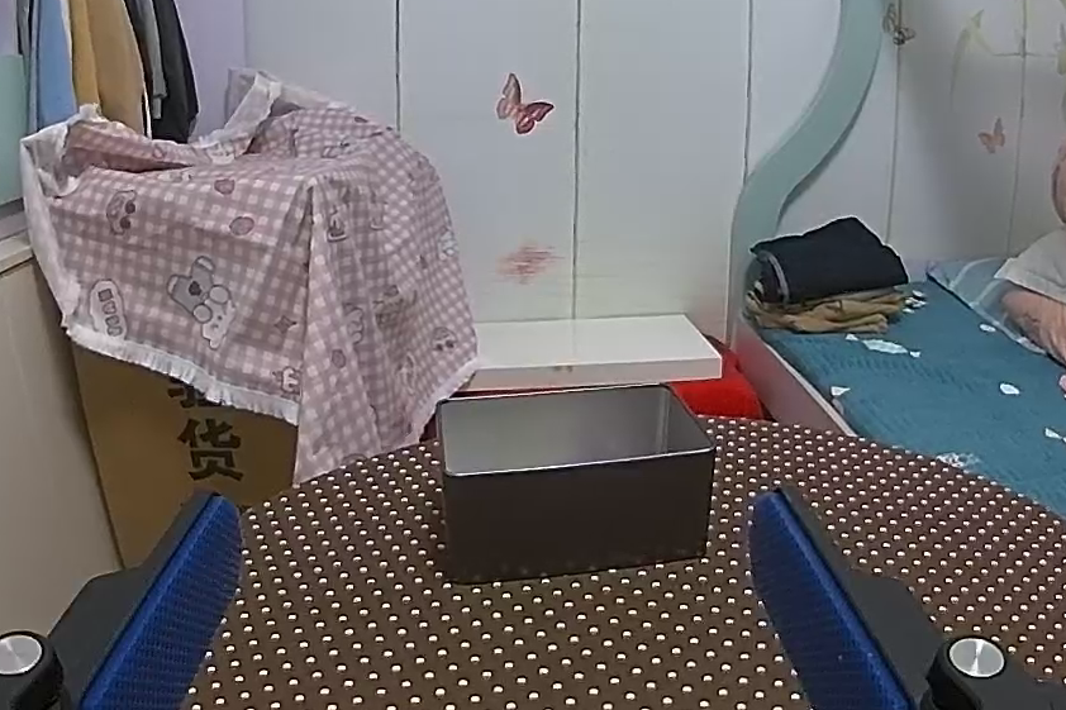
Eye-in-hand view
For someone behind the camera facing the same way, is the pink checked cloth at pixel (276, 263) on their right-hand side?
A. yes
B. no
B.
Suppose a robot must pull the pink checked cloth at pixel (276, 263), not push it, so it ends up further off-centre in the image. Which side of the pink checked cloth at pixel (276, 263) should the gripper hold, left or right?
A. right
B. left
B.
